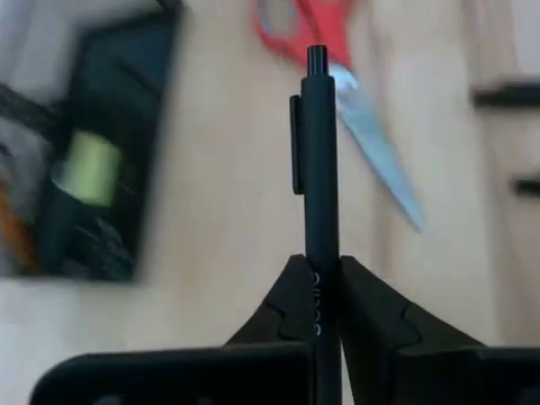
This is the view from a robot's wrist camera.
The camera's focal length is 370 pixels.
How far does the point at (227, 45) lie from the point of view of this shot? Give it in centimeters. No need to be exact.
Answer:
I'd say 24 cm.
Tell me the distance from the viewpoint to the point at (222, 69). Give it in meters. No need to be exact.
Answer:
Estimated at 0.23 m.
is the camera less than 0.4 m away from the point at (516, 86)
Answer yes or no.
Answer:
Yes.
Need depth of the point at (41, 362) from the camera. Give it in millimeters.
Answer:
Looks like 220 mm.
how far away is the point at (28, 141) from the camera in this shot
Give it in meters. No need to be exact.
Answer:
Depth: 0.28 m.
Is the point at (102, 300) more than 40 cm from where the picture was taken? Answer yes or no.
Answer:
No.
